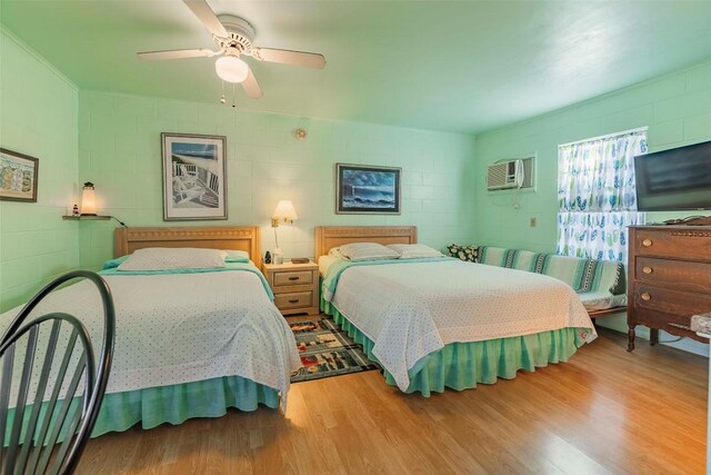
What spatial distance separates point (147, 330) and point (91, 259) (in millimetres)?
2375

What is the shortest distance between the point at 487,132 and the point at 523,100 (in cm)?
131

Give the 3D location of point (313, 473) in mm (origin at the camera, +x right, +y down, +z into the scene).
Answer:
(-191, 1079, 1537)

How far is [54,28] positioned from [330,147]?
2.65 meters

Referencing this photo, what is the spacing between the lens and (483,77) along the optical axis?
2.95 metres

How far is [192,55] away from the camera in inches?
81.8

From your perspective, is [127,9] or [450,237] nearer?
[127,9]

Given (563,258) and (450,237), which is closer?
(563,258)

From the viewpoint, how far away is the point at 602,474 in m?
1.53

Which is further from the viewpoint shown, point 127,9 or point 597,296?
point 597,296

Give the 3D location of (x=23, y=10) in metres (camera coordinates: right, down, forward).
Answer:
(-2.06, -1.41, 2.09)

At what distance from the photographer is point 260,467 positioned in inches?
61.6

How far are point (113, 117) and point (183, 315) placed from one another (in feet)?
9.11

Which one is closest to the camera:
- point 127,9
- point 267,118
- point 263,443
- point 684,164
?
point 263,443

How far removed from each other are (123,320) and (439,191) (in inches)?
161

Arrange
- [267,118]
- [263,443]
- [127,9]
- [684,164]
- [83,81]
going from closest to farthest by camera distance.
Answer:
1. [263,443]
2. [127,9]
3. [684,164]
4. [83,81]
5. [267,118]

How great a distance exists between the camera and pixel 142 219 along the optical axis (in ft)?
11.7

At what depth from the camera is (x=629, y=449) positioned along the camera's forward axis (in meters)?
1.69

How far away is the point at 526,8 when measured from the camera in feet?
6.59

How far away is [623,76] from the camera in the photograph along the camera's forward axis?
2893 mm

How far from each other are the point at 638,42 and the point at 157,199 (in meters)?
4.42

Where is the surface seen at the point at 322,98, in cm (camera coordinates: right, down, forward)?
(-34, -144, 348)

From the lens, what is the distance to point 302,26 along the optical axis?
7.23 ft
